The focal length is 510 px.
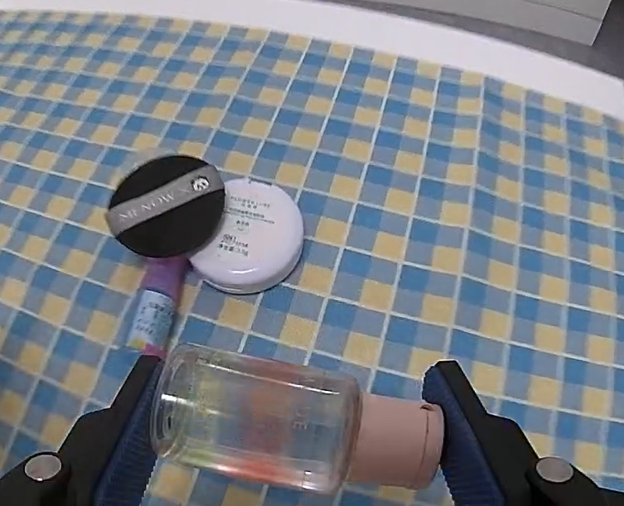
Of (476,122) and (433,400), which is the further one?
(476,122)

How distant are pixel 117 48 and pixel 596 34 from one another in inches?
44.62

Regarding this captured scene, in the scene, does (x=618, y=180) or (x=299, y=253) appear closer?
(x=299, y=253)

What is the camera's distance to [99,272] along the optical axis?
237mm

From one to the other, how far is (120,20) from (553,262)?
33.5cm

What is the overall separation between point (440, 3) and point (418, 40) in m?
0.86

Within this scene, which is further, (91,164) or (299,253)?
(91,164)

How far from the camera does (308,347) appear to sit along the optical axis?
0.22 metres

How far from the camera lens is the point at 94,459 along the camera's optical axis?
75 millimetres

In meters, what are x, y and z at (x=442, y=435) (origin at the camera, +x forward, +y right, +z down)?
(0.101, 0.028, 0.039)

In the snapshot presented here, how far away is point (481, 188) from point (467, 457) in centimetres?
20.0

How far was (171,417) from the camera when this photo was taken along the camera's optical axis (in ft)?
0.34

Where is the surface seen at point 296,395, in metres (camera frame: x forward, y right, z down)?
(0.103, -0.003, 0.029)

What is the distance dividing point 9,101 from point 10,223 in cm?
10.6

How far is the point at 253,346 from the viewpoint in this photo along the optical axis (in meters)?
0.22

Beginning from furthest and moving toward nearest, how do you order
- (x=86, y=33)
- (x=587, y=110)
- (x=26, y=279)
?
(x=86, y=33)
(x=587, y=110)
(x=26, y=279)

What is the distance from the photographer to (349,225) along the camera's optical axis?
0.25 m

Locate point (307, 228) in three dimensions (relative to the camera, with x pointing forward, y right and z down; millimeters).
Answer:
(252, -2, -12)

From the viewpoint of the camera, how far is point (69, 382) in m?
0.21

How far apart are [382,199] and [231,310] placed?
9.5 centimetres

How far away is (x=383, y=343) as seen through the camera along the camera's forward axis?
22.4 cm

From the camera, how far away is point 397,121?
28.6cm

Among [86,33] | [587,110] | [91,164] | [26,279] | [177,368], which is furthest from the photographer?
[86,33]
